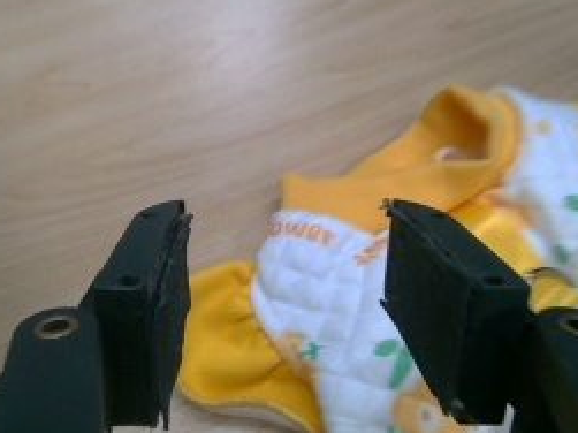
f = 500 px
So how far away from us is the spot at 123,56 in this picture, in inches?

10.2

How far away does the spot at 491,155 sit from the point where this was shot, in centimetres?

20.6

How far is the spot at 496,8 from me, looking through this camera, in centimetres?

33.2

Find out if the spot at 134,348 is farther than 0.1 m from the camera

no

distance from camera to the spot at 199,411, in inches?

6.4

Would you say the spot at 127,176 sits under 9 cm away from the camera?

no

